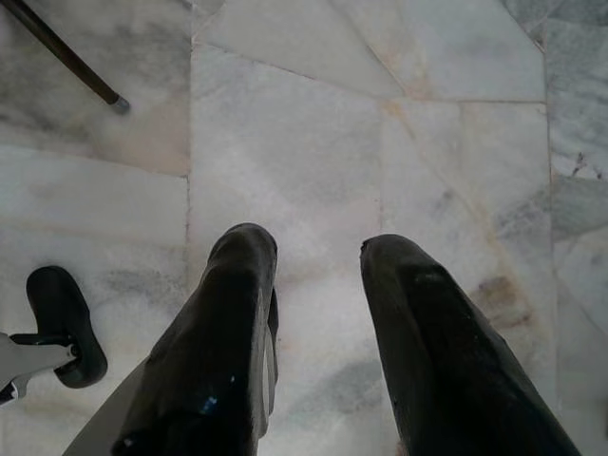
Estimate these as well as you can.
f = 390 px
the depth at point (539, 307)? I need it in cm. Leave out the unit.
65.0
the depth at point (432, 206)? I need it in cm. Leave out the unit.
64.2
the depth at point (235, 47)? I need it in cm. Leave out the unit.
61.2
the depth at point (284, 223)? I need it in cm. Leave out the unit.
61.8
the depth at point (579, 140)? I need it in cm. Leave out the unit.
66.9
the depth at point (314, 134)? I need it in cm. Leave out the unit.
62.0
